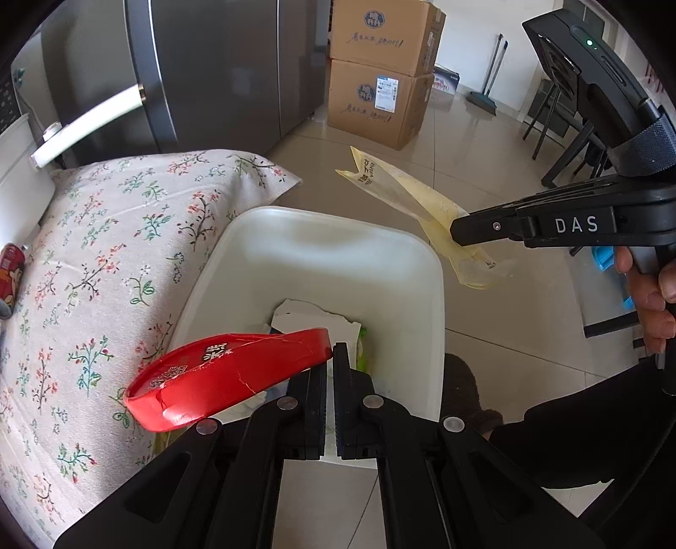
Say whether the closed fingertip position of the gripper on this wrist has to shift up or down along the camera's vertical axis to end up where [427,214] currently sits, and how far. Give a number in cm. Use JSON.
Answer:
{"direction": "up", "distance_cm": 8.2}

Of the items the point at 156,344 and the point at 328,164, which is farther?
the point at 328,164

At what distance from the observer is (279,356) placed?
0.086 meters

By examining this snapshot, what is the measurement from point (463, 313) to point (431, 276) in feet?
1.162

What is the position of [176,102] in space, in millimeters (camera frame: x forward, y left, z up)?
(316, 277, 328)

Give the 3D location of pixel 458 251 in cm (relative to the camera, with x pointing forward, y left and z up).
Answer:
(15.5, -8.4, 2.2)

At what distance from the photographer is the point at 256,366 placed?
0.080m

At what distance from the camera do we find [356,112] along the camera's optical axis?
82.2 centimetres

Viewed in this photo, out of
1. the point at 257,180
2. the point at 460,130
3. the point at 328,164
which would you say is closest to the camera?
the point at 257,180

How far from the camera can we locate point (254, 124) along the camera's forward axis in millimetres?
598

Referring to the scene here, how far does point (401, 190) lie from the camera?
158 mm

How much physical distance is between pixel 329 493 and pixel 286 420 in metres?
0.406

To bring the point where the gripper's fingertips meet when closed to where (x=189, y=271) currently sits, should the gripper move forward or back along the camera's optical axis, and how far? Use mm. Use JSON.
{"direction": "forward", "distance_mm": 59}

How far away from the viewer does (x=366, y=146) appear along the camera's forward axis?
866mm

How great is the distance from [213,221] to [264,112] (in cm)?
60.4

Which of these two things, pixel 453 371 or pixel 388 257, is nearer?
pixel 388 257

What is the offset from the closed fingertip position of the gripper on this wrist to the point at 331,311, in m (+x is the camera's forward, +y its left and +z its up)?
(0.297, -0.002, -0.010)

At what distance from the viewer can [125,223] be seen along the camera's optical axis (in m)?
0.191

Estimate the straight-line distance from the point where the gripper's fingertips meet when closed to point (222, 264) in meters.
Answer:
0.146

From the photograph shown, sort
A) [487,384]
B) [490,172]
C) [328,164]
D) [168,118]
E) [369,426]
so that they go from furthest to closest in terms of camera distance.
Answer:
1. [490,172]
2. [328,164]
3. [487,384]
4. [168,118]
5. [369,426]

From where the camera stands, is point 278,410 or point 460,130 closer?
point 278,410

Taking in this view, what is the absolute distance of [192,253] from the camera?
0.192 metres

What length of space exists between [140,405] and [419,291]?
278 millimetres

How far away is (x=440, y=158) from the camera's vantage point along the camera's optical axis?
2.933 feet

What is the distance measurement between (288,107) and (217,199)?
740 millimetres

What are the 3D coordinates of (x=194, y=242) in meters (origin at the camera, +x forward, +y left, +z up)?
(0.194, 0.115, 0.036)

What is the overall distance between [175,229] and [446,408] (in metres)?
0.422
